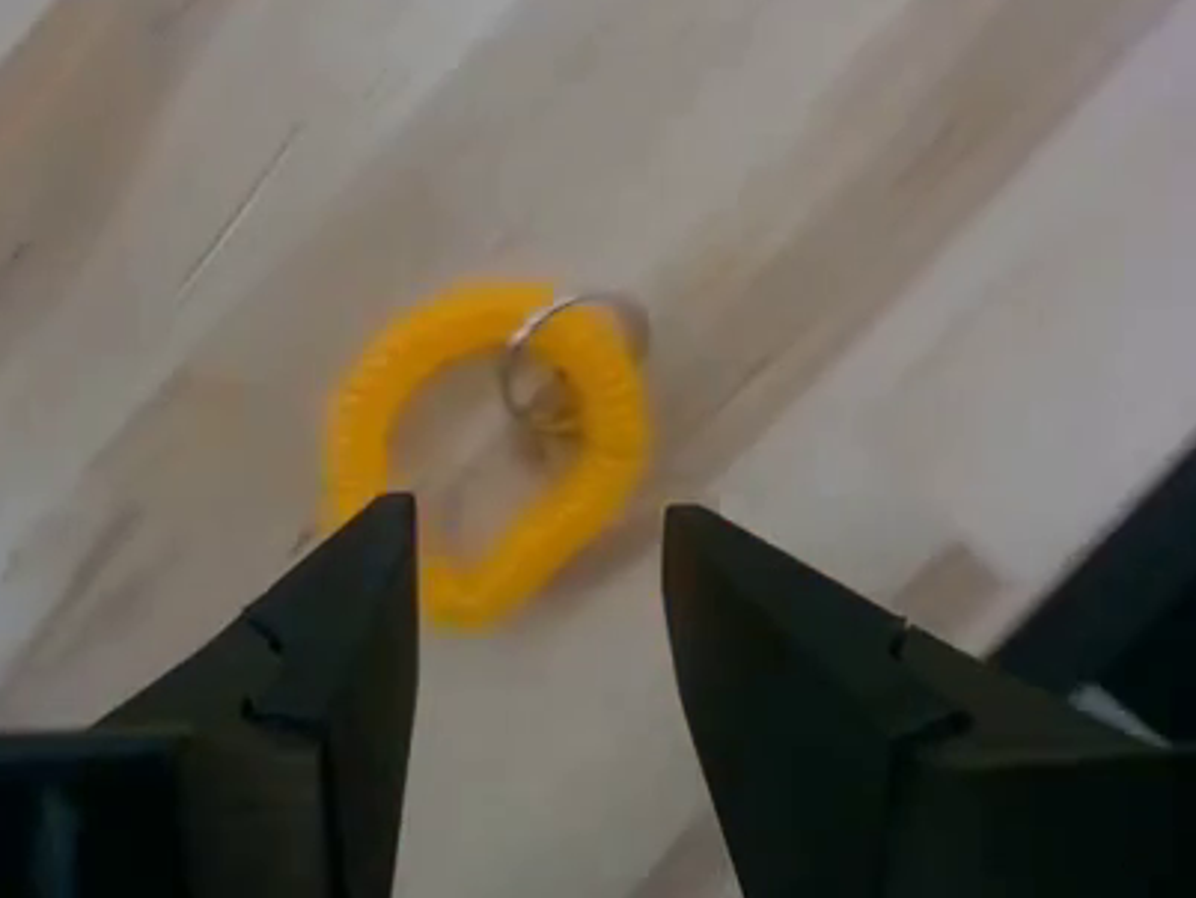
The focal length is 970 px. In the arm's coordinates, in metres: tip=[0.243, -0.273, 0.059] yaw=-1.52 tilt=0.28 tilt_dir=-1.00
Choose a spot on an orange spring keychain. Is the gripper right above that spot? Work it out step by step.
Orange spring keychain: pixel (489, 453)
Spot straight below the gripper: (435, 405)
Offset right in the picture ≈ 0.010 m
Offset up in the picture ≈ -0.009 m
Picture right, in the arm's axes = (cos(yaw), sin(yaw)) = (cos(-1.52), sin(-1.52)) = (0.051, -0.999)
Picture up, in the arm's axes = (-sin(yaw), cos(yaw)) = (0.999, 0.051)
Move = offset right · picture right + offset up · picture up = 0.010 · (0.051, -0.999) + (-0.009) · (0.999, 0.051) = (-0.008, -0.010) m
Target = tip + move = (0.243, -0.273) + (-0.008, -0.010) = (0.235, -0.283) m
Length of the move = √((-0.008)² + (-0.010)²) = 0.013 m
Lined up (within 0.02 m)? 0.013 < 0.02, so yes
